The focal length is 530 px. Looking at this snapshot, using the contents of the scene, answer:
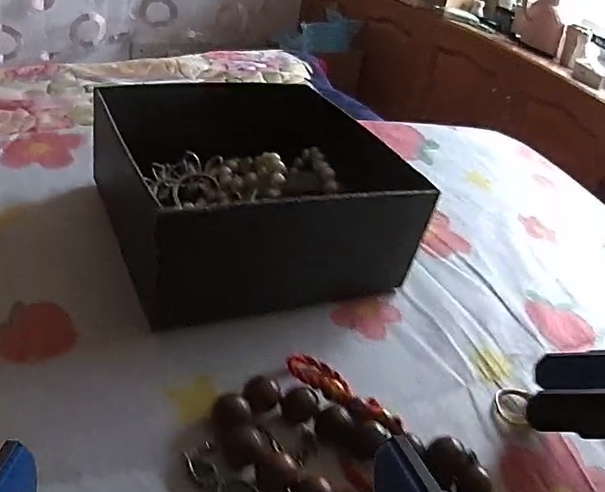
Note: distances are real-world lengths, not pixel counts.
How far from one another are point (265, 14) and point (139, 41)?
55.1 centimetres

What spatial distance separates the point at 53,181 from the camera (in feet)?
0.904

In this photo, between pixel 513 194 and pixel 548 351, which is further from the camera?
pixel 513 194

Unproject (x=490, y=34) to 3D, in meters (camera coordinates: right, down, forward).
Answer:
(0.633, -0.692, 1.559)

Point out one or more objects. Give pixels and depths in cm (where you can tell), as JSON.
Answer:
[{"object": "small metal chain", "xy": [234, 488]}, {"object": "red cord", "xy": [324, 376]}, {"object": "wooden cabinet", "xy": [509, 66], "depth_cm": 144.8}, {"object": "black open box", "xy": [277, 239], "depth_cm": 19.9}, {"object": "brown wooden bead bracelet", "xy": [294, 463]}]

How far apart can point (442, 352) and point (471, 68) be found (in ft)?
5.089

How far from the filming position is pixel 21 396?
160 mm

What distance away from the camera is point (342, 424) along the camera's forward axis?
17.4 centimetres

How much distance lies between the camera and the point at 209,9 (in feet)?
6.578

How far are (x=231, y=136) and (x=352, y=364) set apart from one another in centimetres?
15.3

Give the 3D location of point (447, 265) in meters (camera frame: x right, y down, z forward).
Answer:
(0.082, 0.010, 0.290)

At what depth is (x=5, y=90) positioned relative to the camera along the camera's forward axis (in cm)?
103.8

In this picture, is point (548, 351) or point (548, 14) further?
point (548, 14)

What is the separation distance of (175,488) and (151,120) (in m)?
0.193

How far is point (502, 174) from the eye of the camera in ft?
1.422

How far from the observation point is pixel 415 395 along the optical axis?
0.206 m

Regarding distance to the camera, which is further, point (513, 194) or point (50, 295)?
point (513, 194)

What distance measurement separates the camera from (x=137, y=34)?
1.941 metres
